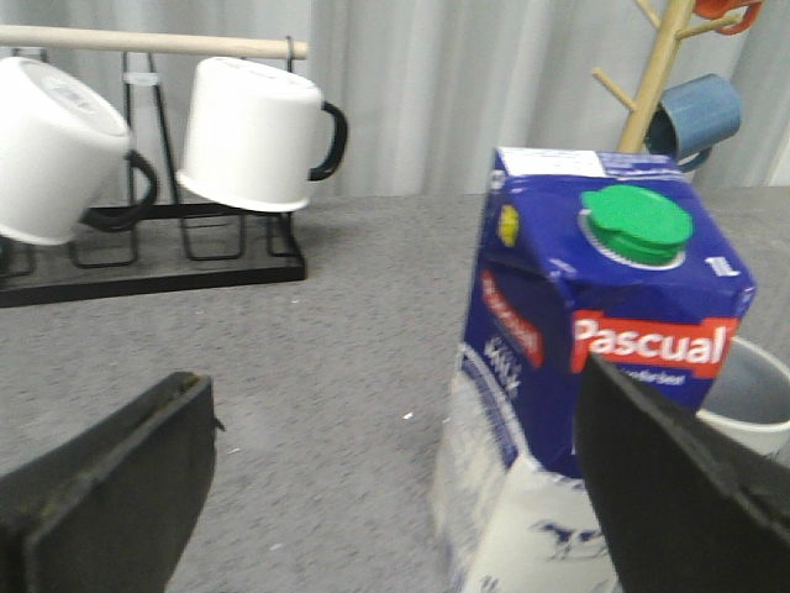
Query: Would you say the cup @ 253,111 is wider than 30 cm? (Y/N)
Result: N
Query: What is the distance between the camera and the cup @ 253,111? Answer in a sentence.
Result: The cup @ 253,111 has a depth from the camera of 40 cm.
